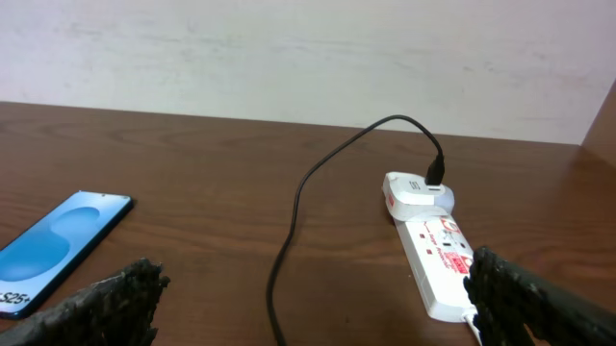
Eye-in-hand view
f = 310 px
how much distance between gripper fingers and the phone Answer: About 0.307 m.
